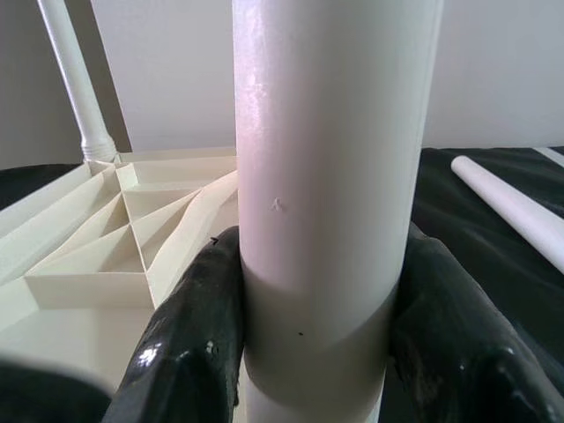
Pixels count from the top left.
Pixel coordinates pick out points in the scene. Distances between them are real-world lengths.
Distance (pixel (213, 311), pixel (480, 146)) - 58.4 cm
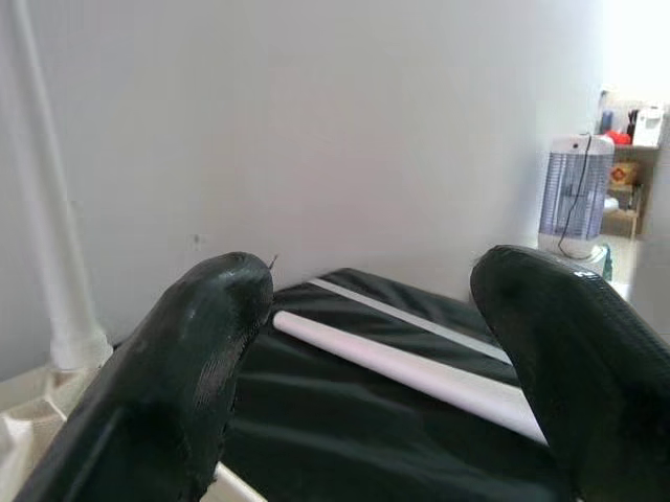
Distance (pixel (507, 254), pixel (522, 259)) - 0.6 cm
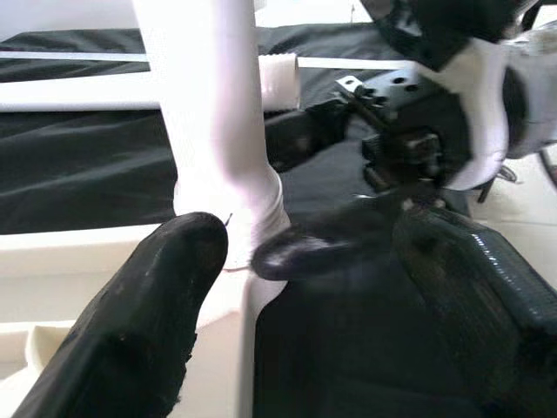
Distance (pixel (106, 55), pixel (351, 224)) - 49.2 cm
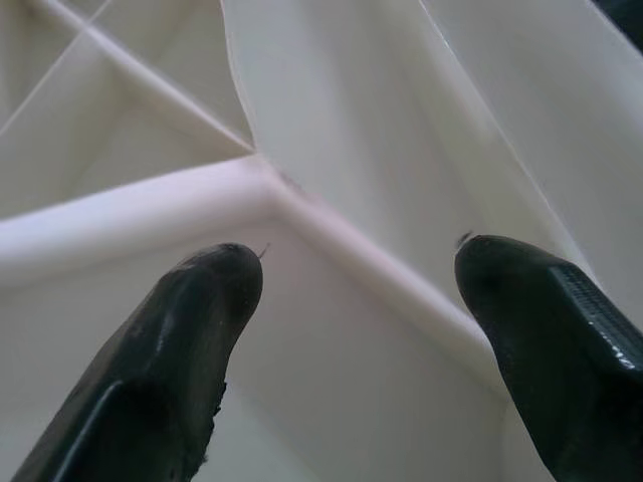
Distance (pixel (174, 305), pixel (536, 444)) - 6.7 cm
